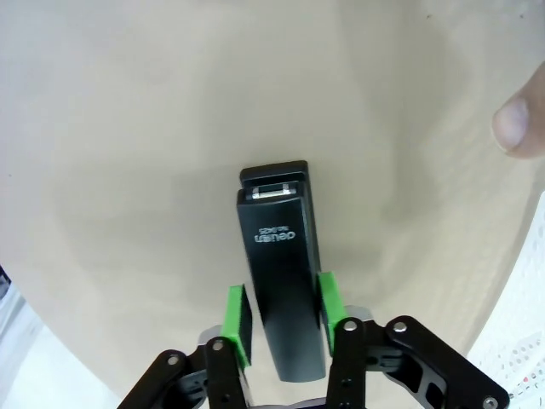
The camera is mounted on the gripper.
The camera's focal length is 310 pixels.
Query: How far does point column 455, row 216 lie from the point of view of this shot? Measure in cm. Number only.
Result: 15.5
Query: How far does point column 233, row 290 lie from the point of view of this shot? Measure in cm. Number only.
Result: 14.1
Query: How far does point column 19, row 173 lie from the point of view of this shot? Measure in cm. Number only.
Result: 15.2
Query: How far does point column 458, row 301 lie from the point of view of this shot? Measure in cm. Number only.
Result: 19.5
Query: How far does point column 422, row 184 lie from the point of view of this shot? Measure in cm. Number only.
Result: 14.5
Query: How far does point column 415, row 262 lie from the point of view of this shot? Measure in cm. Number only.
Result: 17.4
